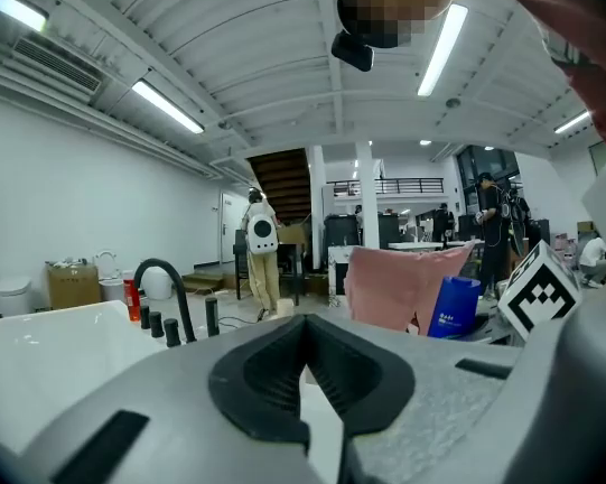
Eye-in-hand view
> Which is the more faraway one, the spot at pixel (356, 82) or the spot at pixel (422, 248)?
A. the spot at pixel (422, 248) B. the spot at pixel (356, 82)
A.
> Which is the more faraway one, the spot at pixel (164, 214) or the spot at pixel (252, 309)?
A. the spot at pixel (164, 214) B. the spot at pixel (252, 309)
A.
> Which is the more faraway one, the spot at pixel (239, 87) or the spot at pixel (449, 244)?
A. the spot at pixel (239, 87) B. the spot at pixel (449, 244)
B.
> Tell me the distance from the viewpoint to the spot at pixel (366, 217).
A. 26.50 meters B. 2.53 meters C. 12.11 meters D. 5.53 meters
B.
